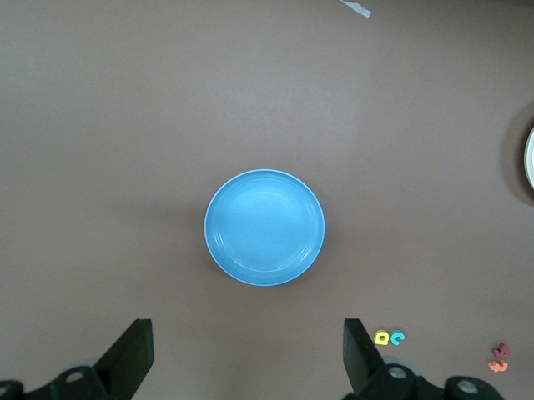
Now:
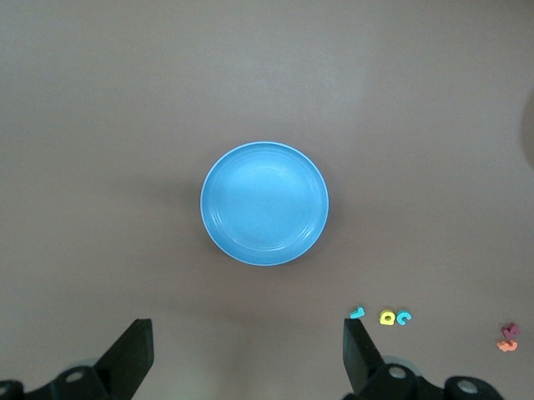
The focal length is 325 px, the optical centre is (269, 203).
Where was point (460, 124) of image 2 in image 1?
[445, 154]
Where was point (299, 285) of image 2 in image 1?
[297, 305]
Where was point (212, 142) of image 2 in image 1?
[216, 169]
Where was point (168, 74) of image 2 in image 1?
[177, 107]
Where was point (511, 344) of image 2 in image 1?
[501, 364]
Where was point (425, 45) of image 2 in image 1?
[411, 84]
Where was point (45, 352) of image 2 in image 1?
[46, 372]
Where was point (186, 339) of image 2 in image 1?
[186, 359]
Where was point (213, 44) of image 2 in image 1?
[219, 81]
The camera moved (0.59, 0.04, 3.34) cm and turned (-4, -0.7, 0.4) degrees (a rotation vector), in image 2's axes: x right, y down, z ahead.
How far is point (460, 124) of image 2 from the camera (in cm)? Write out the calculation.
In image 1: (445, 154)
Lens distortion: small
With the camera's turn undone = (445, 154) rotated by (4, 0.7, -0.4) degrees = (452, 129)
Parallax in x = 452 - 460 = -8 px, too small to triangulate
Depth by eye ≈ 49.4 cm
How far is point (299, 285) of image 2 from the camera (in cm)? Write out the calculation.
In image 1: (297, 305)
Lens distortion: small
With the camera's turn undone = (297, 305) rotated by (4, 0.7, -0.4) degrees = (301, 280)
Parallax in y = 280 - 285 = -5 px, too small to triangulate
Depth by eye ≈ 55.7 cm
